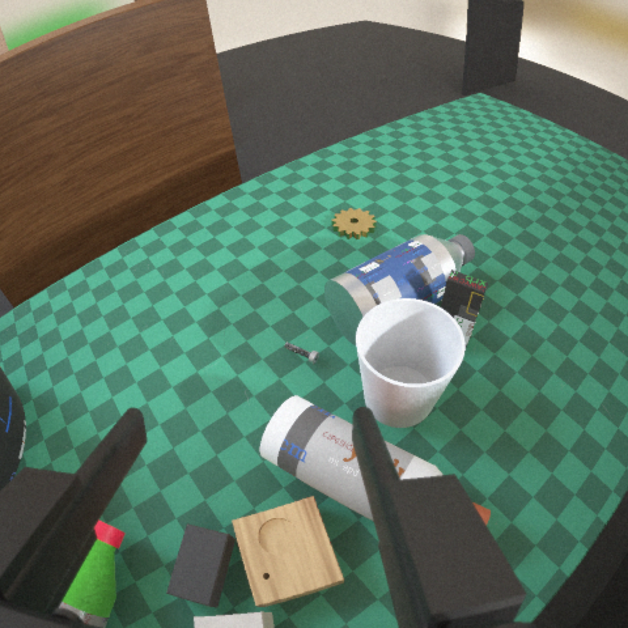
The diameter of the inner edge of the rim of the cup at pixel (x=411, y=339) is 0.071 m.
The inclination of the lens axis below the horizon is 49°.
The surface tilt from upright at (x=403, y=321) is 6°.
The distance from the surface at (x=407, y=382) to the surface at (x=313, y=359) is 0.083 m.
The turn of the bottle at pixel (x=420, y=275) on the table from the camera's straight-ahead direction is 61°.
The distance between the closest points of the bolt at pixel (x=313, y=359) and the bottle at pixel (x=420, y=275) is 0.031 m.
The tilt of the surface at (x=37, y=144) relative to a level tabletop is 90°.
